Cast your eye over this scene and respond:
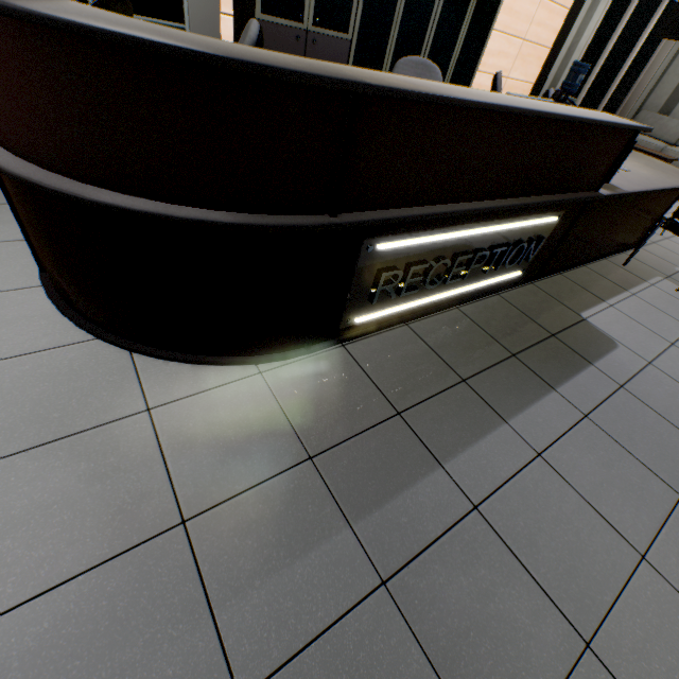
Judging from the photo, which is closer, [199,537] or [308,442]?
[199,537]

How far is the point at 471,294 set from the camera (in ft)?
8.19

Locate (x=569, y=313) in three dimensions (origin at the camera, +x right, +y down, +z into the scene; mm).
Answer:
(1822, -206, 2693)

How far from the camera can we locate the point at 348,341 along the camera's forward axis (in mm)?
1935

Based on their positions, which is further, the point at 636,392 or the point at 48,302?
the point at 636,392

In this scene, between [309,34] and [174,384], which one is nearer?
[174,384]

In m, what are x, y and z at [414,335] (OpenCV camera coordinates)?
(0.47, -0.02, 2.12)

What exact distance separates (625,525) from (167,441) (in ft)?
6.45

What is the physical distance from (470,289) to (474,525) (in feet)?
5.04

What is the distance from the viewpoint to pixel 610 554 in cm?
137

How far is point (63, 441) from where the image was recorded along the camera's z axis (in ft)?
4.15

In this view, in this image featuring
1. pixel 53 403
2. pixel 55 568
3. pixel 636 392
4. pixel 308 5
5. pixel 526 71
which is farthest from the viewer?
pixel 526 71

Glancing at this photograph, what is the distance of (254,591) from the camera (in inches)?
41.8

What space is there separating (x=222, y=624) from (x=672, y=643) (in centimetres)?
153

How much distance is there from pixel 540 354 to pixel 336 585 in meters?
1.87

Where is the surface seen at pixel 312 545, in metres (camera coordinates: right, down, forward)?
(-0.09, 0.72, 1.18)

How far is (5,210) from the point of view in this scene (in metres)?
2.21

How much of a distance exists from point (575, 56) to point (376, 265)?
8.08m

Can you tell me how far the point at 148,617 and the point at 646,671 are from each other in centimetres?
159

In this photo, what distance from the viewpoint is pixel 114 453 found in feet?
4.17

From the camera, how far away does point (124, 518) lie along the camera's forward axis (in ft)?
3.71

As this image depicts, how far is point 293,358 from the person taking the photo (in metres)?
1.76

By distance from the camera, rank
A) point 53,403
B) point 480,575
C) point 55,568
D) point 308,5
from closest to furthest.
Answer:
point 55,568 → point 480,575 → point 53,403 → point 308,5
